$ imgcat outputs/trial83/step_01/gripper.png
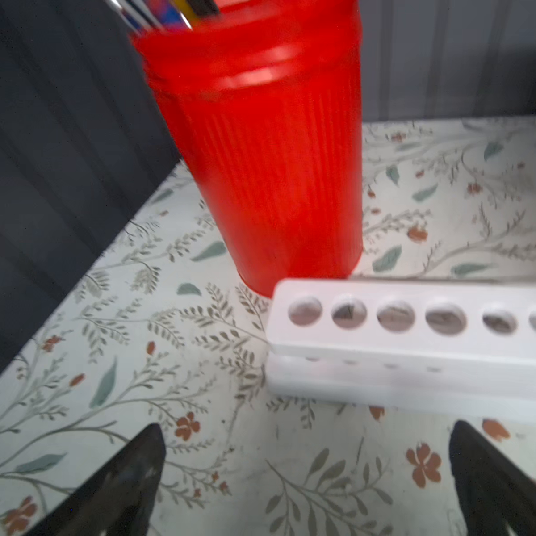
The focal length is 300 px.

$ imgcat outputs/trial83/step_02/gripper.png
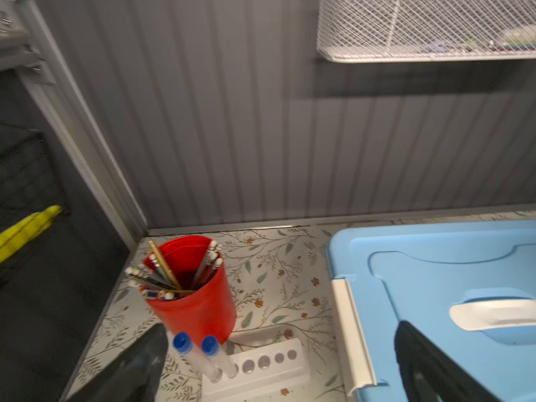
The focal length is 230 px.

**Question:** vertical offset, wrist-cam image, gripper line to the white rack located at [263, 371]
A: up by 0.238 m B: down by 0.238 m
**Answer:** B: down by 0.238 m

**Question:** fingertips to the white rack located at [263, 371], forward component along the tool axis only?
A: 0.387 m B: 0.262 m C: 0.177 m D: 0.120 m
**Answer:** D: 0.120 m

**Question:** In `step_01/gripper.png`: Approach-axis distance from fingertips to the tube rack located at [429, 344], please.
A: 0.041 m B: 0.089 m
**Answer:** A: 0.041 m

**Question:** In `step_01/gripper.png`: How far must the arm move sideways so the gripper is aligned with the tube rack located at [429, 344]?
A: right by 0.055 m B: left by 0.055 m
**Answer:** A: right by 0.055 m

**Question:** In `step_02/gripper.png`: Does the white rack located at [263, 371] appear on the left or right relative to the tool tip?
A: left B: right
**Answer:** A: left

